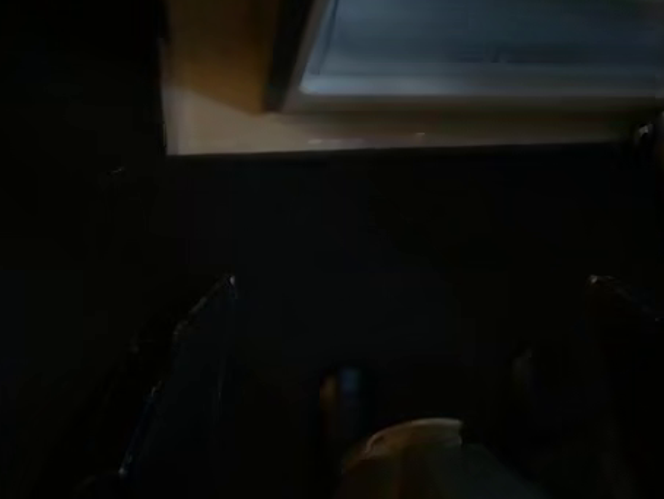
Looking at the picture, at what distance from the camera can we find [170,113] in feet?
2.097

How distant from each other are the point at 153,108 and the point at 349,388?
1.173ft

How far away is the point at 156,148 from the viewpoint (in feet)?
2.065

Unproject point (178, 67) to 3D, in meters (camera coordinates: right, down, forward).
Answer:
(-0.166, -0.197, 0.650)

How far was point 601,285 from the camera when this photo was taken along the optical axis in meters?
0.111

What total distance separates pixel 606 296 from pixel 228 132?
598 millimetres

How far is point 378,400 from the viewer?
0.643 metres

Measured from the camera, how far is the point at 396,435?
37.0 cm

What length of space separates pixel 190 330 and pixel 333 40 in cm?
51.0

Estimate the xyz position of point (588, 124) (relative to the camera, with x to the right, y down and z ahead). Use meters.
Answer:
(0.341, -0.167, 0.764)

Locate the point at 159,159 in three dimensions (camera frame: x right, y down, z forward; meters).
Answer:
(-0.179, -0.094, 0.629)

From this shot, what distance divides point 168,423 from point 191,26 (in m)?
0.659

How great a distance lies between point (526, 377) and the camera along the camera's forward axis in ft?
2.213

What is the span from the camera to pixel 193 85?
65.2cm

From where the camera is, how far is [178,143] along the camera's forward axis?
638 millimetres

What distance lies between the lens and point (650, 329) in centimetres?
8.3
